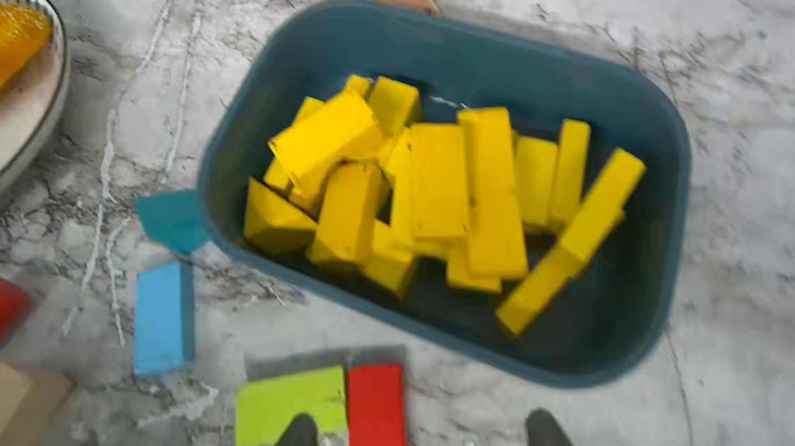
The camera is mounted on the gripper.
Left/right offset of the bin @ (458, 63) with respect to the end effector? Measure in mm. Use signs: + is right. 21
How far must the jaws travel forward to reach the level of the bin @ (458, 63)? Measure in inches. 9.1
